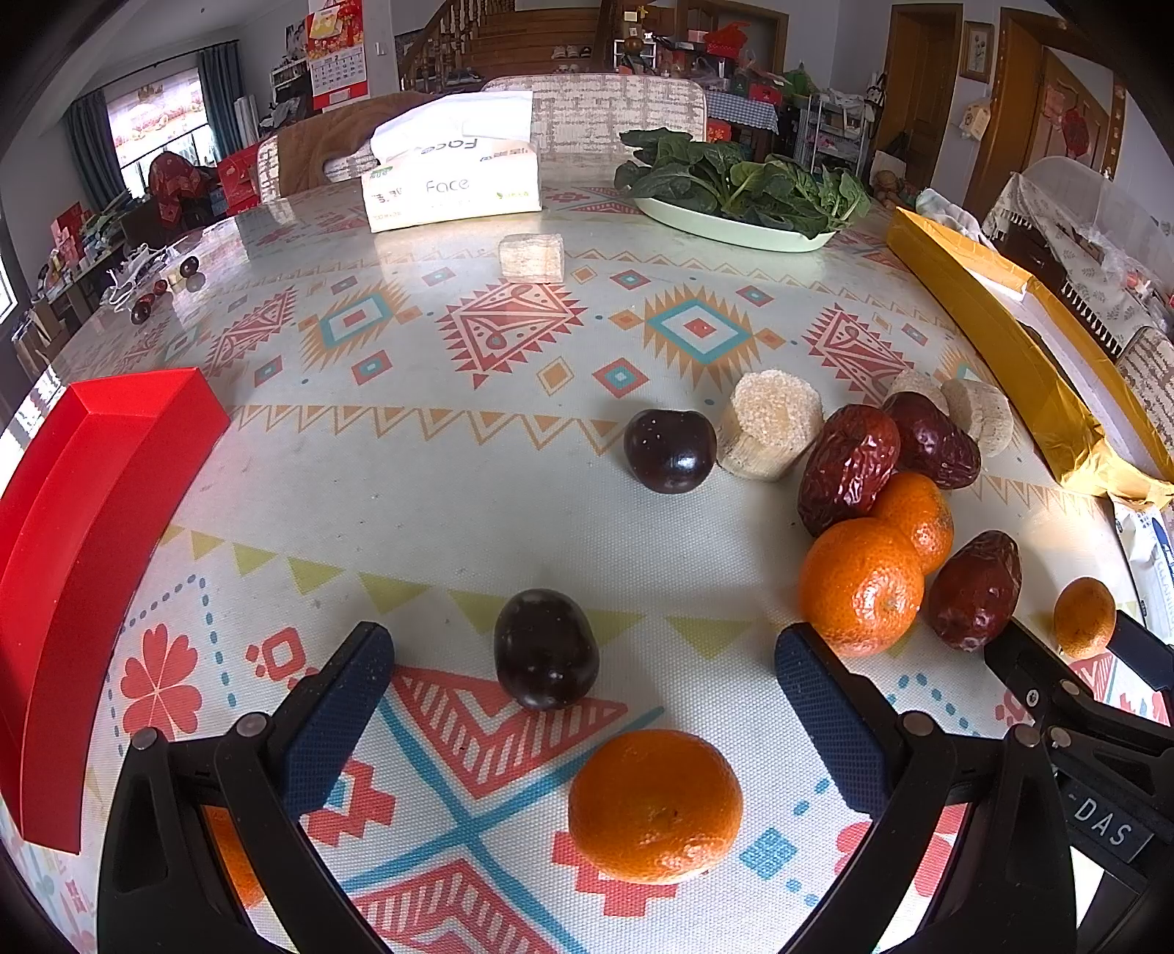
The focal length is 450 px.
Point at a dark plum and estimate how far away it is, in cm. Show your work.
Pixel: (545, 648)
Edges: (493, 649), (598, 649)
Size in pixels = 598 − 493 = 105 px
True size ≈ 2.3 cm
Depth = focal length × true size / size in pixels = 450 × 2.3 / 105 = 9.9 cm
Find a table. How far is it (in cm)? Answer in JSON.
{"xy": [441, 470], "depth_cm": 15.0}
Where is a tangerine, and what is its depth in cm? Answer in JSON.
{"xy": [655, 804], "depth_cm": 6.7}
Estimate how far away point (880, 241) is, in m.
0.328
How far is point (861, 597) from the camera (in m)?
0.092
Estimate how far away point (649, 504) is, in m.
0.142
